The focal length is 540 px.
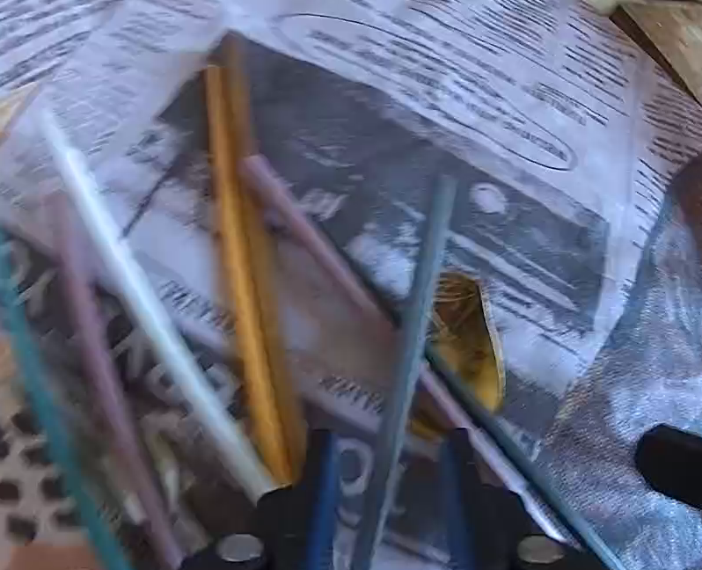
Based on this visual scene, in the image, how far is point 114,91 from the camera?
0.587 ft

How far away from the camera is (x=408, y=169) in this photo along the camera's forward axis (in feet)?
0.608

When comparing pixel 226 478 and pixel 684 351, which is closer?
pixel 226 478

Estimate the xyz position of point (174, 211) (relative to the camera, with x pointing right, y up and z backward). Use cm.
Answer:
(-5.6, 2.4, -16.5)

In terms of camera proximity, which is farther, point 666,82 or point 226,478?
point 666,82

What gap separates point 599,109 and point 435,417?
16.3 centimetres

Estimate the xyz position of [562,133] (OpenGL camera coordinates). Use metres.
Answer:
(0.087, 0.065, -0.208)

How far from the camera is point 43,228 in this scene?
0.156 m

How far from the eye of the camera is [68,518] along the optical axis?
0.126 metres

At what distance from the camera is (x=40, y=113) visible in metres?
0.171

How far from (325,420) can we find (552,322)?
0.083m

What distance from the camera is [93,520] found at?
0.415 ft

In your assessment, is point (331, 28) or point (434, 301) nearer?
point (434, 301)

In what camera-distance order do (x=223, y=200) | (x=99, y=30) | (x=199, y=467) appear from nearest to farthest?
(x=199, y=467), (x=223, y=200), (x=99, y=30)

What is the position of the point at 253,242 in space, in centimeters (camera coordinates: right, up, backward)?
(-2.9, 1.3, -16.2)

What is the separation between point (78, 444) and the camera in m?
0.134

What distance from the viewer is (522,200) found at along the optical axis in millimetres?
190

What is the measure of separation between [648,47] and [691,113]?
44 millimetres

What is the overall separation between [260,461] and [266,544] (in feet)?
0.208

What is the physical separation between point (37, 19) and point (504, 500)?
0.249m

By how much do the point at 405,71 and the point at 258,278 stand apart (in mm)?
107

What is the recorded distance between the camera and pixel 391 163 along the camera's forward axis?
0.185 meters

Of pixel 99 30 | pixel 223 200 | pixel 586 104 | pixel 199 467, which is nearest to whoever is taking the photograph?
pixel 199 467
